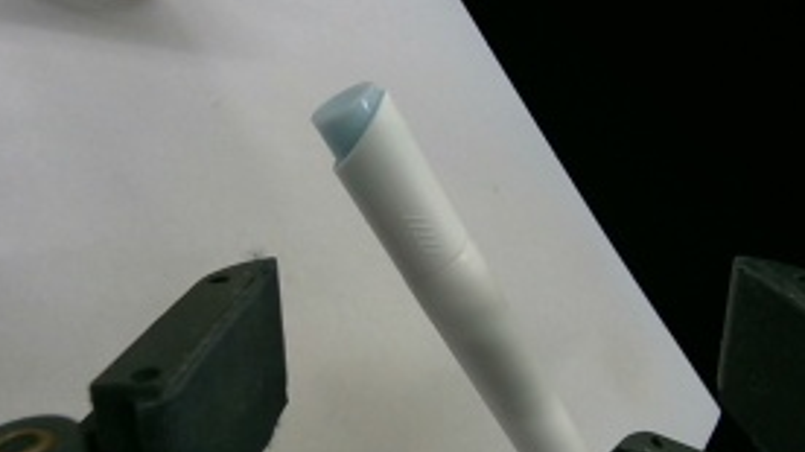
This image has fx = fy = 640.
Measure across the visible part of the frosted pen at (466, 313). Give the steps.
Physical size ≈ 1.2 cm
Edge pixels: (438, 330), (501, 293)
Size in the image = √((501 - 438)² + (330 - 293)²) = 73 px
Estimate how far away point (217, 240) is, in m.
0.211
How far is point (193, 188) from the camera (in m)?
0.216
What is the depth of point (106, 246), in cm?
17.9
